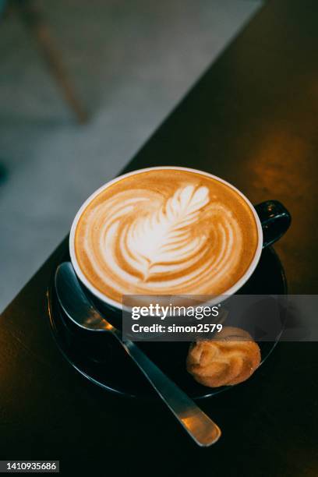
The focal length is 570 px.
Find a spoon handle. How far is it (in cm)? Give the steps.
Pixel: (174, 398)
Edges: (115, 332), (213, 443)
Size in pixels = √((213 − 115)² + (443 − 332)²) = 148 px
Real size ≈ 8.2 cm
Depth = focal length × real size ÷ size in pixels = 570 × 8.2 ÷ 148 = 31.6 cm
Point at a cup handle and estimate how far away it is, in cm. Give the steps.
Pixel: (273, 220)
Edges: (272, 200), (273, 242)
Size in pixels = √((273 − 272)² + (242 − 200)²) = 42 px
Real size ≈ 2.6 cm
Depth = focal length × real size ÷ size in pixels = 570 × 2.6 ÷ 42 = 35.3 cm
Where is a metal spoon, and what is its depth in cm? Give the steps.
Pixel: (143, 362)
Edges: (55, 273), (214, 441)
Size in pixels = √((214 − 55)² + (441 − 273)²) = 231 px
Real size ≈ 13.4 cm
Depth = focal length × real size ÷ size in pixels = 570 × 13.4 ÷ 231 = 33.1 cm
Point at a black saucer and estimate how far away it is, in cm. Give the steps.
Pixel: (164, 355)
Edges: (73, 366), (286, 291)
Size in pixels = √((286 − 73)² + (366 − 291)²) = 226 px
Real size ≈ 13.7 cm
Depth = focal length × real size ÷ size in pixels = 570 × 13.7 ÷ 226 = 34.6 cm
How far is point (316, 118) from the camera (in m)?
0.472
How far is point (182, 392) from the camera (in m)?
0.323
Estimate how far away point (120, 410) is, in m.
0.339
